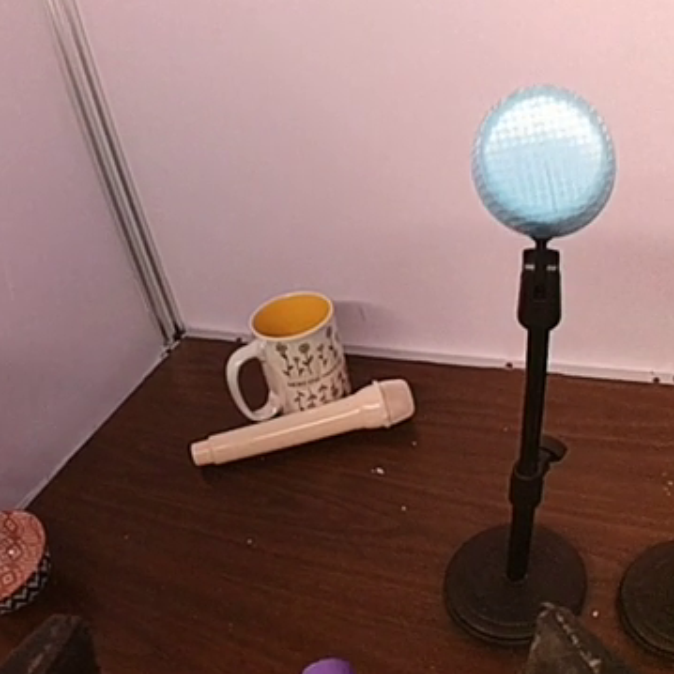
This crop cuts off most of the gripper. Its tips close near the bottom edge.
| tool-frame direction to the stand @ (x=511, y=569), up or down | down |
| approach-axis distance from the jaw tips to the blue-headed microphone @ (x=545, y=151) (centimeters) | 9.1 |
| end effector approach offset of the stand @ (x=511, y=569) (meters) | 0.259 |
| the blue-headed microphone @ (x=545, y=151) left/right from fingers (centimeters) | 6.0 right |
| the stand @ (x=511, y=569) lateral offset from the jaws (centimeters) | 15.8 right |
